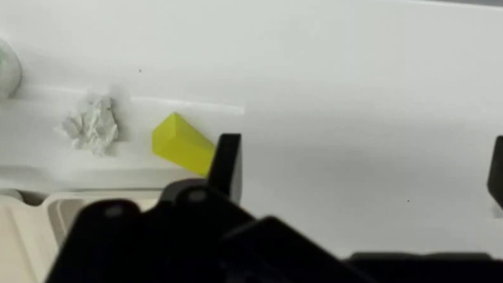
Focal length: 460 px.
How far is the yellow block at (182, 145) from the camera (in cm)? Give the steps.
Actual size ~ 3.3 cm
Endpoints: (174, 163), (192, 127)
Size in the image = sqrt((192 - 174)**2 + (163 - 127)**2) = 40 px
Depth = focal length * actual size / size in the image = 460 * 3.3 / 40 = 38.0 cm
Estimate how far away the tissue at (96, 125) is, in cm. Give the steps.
Actual size ~ 4.2 cm
Endpoints: (73, 146), (112, 113)
Size in the image = sqrt((112 - 73)**2 + (146 - 113)**2) = 51 px
Depth = focal length * actual size / size in the image = 460 * 4.2 / 51 = 37.9 cm
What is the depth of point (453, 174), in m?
0.395
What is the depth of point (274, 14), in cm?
34.1
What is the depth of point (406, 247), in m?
0.434
